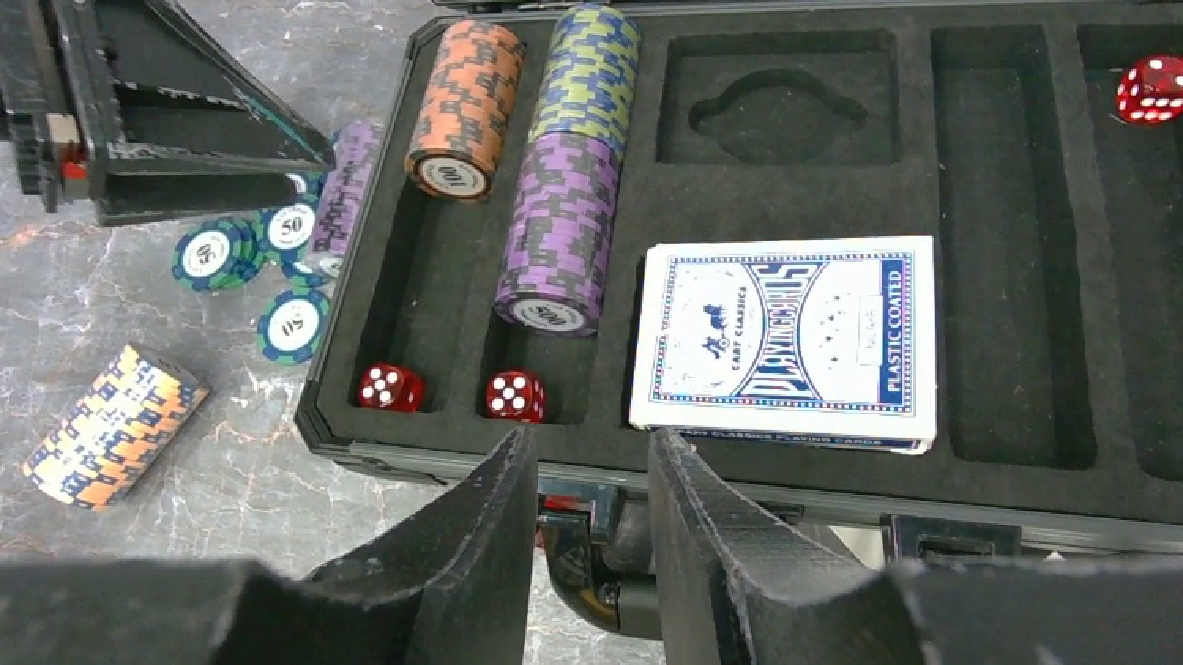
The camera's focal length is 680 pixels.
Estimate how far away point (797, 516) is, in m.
0.211
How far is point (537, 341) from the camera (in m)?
0.268
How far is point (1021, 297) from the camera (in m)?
0.241
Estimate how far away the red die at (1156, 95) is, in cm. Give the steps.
Physical size ≈ 2.4 cm
Edge pixels: (1156, 55), (1156, 123)
Size in the image = 123 − 55 = 68 px
Depth = focal length × physical size ÷ size in the image = 680 × 2.4 ÷ 68 = 24.0 cm
